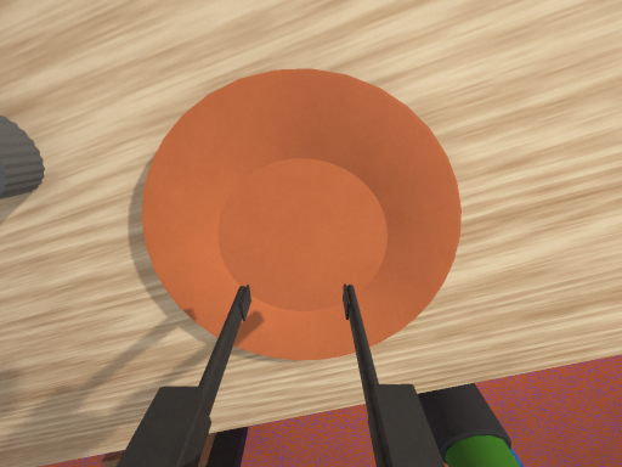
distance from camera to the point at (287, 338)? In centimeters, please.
approx. 23.4 centimeters
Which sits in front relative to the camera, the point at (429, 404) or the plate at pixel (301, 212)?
the plate at pixel (301, 212)
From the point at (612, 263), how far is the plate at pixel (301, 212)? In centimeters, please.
approx. 28.2 centimeters
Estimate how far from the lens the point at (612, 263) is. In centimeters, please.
approx. 21.4 centimeters
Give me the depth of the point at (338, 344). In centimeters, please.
approx. 23.5 centimeters
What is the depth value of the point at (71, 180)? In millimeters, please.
approx. 183 millimeters
